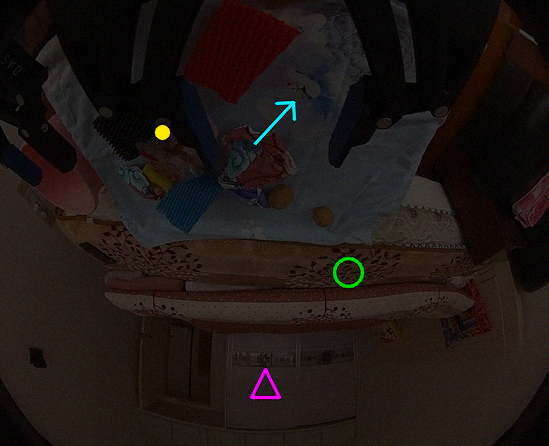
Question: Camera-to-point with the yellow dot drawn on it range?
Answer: 19.5 centimetres

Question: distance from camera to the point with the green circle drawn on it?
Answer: 60.9 centimetres

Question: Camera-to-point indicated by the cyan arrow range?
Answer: 19.4 centimetres

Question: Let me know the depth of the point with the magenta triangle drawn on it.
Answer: 205.3 centimetres

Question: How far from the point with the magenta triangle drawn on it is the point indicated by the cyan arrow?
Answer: 285.4 centimetres

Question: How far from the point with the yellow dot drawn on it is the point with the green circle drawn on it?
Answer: 60.2 centimetres

